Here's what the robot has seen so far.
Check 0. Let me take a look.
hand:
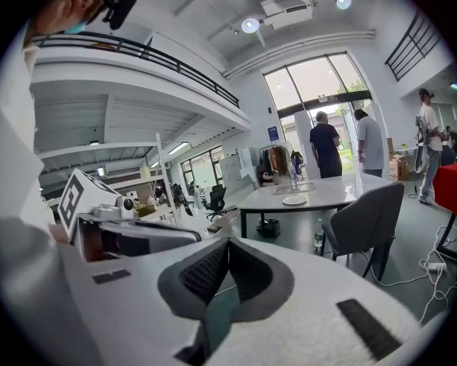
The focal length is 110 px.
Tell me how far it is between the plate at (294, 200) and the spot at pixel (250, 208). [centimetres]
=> 30.0 cm
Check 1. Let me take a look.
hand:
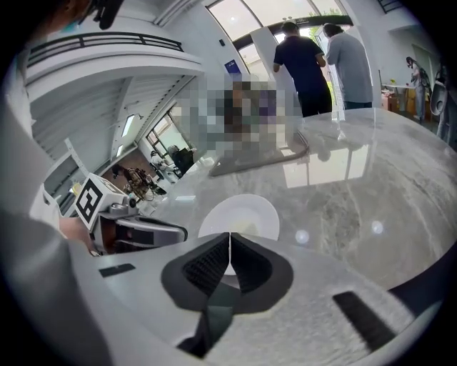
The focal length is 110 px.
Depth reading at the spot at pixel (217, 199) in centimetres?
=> 28.8 cm
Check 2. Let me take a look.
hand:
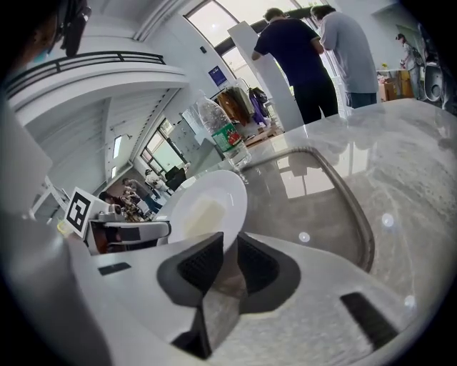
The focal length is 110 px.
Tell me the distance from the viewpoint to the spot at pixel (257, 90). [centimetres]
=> 192.6 cm
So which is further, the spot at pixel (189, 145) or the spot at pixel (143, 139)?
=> The spot at pixel (143, 139)
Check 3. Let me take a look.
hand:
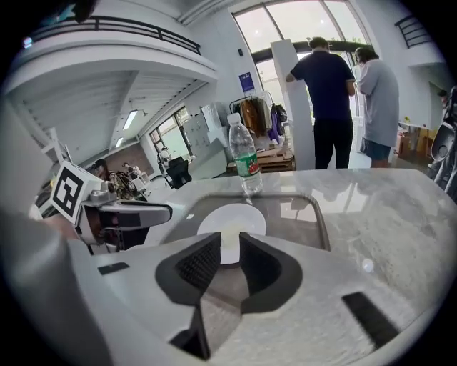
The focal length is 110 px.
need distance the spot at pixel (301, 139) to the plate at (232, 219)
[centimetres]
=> 147.9 cm
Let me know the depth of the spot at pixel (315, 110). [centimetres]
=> 71.5 cm
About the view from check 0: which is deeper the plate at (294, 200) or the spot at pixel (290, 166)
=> The spot at pixel (290, 166)
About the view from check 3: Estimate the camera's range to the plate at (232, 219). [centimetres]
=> 25.7 cm
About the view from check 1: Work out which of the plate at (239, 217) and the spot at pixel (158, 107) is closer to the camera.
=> The plate at (239, 217)
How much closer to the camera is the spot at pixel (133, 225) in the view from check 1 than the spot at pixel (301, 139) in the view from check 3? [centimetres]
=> 111.0 cm
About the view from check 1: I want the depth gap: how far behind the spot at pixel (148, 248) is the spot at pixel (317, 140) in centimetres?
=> 15.8 cm
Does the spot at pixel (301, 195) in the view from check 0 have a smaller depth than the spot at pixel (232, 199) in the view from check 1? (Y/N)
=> N
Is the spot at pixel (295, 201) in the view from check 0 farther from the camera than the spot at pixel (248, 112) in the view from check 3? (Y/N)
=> N
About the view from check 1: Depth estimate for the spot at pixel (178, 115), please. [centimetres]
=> 363.2 cm
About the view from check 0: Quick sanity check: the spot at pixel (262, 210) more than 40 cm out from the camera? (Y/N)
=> Y
